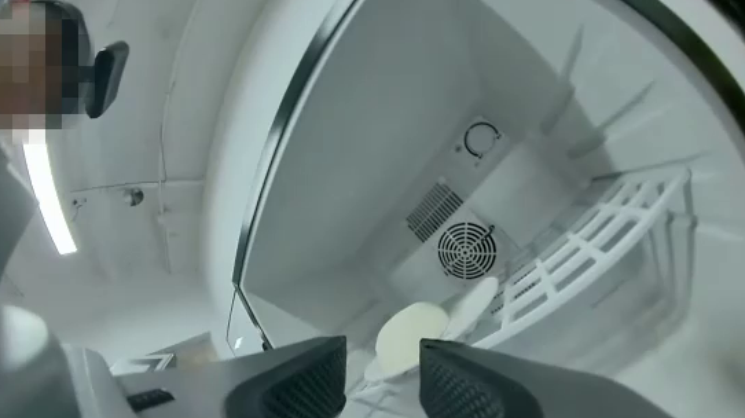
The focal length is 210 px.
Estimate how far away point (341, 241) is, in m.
0.316
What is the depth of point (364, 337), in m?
0.293
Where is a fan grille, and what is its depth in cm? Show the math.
Pixel: (463, 250)
Edge pixels: (437, 250), (496, 250)
Size in the image = 496 - 437 = 59 px
Physical size: about 8.1 cm
Distance from the camera = focal length * physical size / size in the image = 210 * 8.1 / 59 = 28.8 cm
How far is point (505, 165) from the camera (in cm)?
23.0
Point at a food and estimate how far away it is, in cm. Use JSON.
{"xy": [411, 333], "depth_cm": 17.5}
